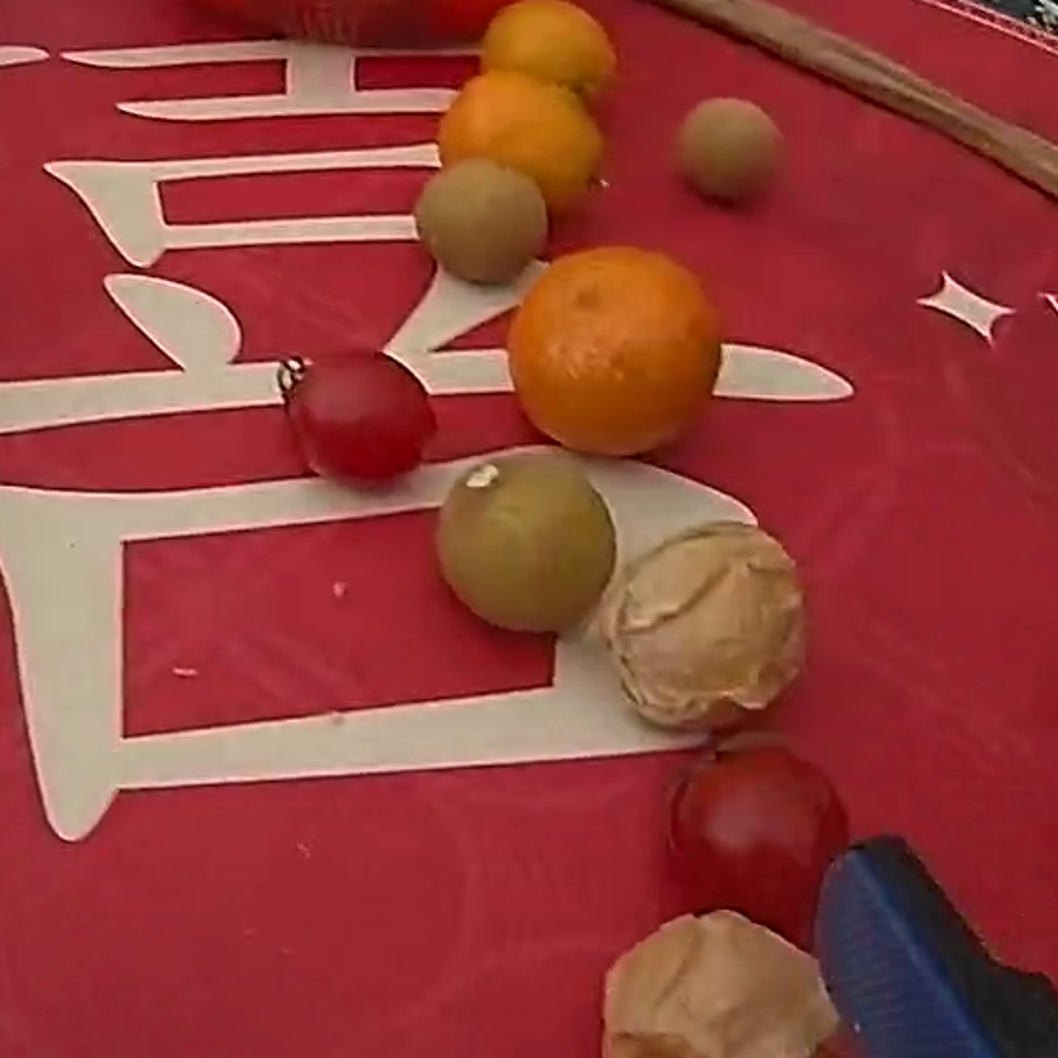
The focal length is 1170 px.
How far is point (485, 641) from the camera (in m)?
0.174
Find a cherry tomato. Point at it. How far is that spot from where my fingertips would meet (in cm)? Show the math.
Where the fingertips would meet: pixel (392, 842), depth ≈ 13.1 cm
Cherry tomato: pixel (354, 411), depth ≈ 18.3 cm
Forward = object depth - fingertip depth = 18.3 - 13.1 = 5.2 cm
Right of the fingertips ≈ -0.6 cm
Down from the fingertips ≈ -5.5 cm
Distance = √(forward² + right² + down²) = √(5.2² + (-0.6)² + (-5.5)²) = 7.6 cm
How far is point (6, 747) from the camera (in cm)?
15.5
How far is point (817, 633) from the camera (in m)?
0.180
